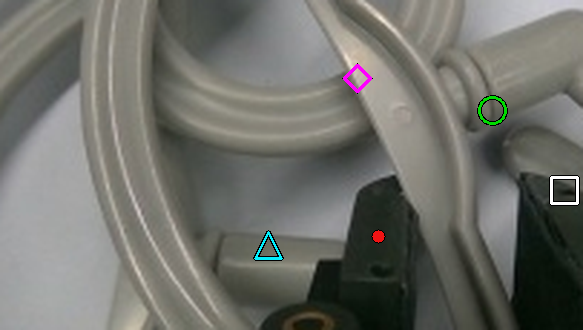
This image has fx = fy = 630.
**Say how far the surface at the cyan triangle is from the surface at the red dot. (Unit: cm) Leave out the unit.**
2.7

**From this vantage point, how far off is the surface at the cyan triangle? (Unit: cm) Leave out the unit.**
9.9

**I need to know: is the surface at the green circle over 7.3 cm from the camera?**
yes

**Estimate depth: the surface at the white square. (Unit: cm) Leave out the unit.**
8.4

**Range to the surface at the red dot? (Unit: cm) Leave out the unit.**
7.6

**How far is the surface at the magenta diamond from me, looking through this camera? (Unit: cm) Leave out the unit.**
9.5

